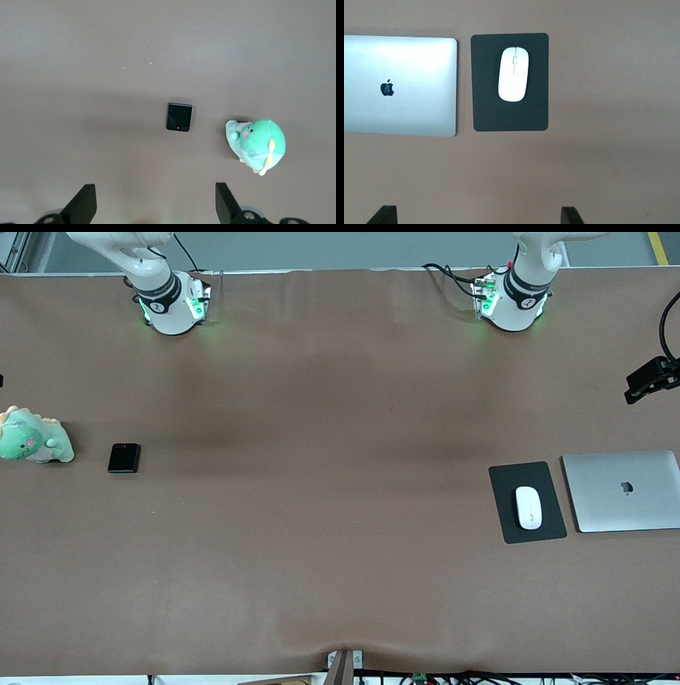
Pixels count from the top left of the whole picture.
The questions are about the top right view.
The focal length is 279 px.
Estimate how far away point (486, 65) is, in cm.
59.5
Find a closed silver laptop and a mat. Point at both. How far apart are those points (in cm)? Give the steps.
Closed silver laptop: at (386, 84), depth ~ 60.2 cm
Mat: at (487, 113), depth ~ 61.2 cm
Gap in the image plane ~ 22.8 cm
Depth gap = 61.2 - 60.2 = 1.0 cm
Total distance = sqrt(gap in the image plane**2 + depth gap**2) = sqrt(22.8**2 + 1.0**2) = 22.8 cm
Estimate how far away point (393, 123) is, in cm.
61.8
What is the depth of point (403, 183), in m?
0.646
